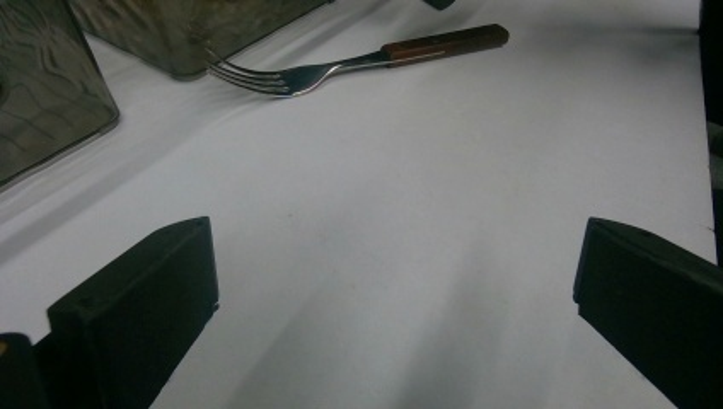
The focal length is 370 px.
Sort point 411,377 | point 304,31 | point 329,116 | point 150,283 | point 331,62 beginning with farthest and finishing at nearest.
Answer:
point 304,31 → point 331,62 → point 329,116 → point 411,377 → point 150,283

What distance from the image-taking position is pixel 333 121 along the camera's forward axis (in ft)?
0.635

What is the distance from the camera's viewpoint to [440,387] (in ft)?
0.389

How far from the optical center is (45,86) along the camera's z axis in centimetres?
14.0

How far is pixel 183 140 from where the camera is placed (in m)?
0.173

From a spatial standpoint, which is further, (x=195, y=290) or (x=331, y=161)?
(x=331, y=161)

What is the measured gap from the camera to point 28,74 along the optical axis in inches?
5.26

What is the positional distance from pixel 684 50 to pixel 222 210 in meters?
0.375

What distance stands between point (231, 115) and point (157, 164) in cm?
4.5

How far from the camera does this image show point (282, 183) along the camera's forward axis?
0.164 metres

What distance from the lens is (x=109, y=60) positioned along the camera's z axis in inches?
8.07

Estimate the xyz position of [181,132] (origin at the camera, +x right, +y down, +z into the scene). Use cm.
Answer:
(-8.6, -3.5, 17.7)

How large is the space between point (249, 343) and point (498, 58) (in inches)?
9.42

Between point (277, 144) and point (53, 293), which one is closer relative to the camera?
point (53, 293)

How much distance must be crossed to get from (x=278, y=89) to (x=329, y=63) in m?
0.037

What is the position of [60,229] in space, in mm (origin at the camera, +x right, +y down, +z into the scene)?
(-113, 9, 138)

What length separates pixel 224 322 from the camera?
0.123 metres
